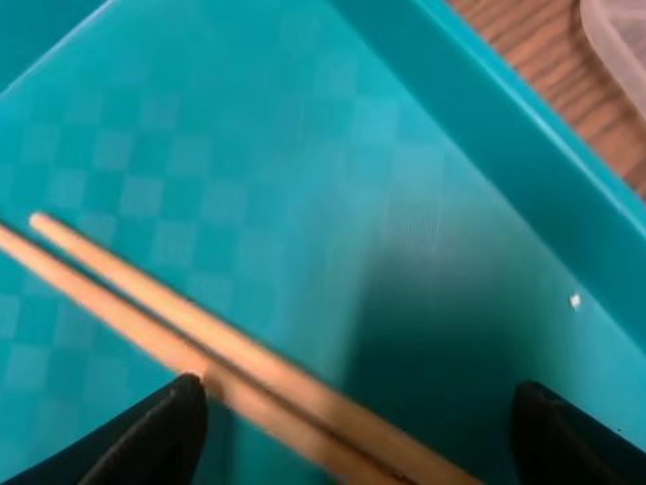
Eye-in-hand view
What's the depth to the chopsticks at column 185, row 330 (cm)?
approx. 11.5 centimeters

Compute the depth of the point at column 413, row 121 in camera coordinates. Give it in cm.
approx. 11.2 centimeters

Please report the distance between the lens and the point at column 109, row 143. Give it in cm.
approx. 13.2 centimeters

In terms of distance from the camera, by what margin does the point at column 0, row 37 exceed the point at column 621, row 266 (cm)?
approx. 4.7 centimeters

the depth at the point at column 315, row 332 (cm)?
approx. 10.9 centimeters

